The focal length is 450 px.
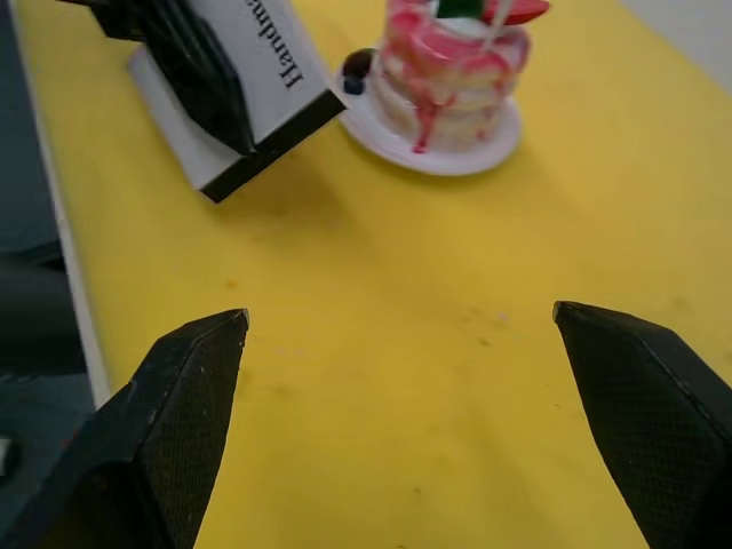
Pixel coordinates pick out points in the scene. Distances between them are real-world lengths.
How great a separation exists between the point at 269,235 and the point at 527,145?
185 millimetres

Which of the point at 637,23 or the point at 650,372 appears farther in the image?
the point at 637,23

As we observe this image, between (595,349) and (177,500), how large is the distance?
0.079 metres

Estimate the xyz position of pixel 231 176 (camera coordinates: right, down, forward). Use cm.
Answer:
(-6.3, -4.5, 20.5)

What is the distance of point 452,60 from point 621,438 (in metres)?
0.188

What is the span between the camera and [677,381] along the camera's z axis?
6.5cm

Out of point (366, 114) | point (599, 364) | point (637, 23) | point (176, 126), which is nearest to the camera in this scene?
point (599, 364)

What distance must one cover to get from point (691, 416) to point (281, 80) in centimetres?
17.0

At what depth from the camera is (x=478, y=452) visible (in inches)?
7.78

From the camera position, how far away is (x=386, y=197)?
0.850 ft

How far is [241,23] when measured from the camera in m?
0.180

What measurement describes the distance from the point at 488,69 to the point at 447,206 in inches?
3.07

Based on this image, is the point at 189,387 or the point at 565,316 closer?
the point at 189,387

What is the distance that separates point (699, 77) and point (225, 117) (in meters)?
0.415

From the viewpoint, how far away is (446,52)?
212 millimetres

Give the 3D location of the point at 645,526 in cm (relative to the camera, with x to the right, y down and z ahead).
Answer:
(4.6, 4.2, 7.3)

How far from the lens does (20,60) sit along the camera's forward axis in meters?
0.266

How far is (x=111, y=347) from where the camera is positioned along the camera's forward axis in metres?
0.197

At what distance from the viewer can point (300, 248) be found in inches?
9.16

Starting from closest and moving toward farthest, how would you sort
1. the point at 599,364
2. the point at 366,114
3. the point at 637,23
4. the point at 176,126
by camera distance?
1. the point at 599,364
2. the point at 176,126
3. the point at 366,114
4. the point at 637,23

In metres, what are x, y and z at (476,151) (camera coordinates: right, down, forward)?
(0.062, -0.070, 0.256)

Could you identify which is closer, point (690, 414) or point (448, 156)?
point (690, 414)

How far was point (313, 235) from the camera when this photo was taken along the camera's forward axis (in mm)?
238
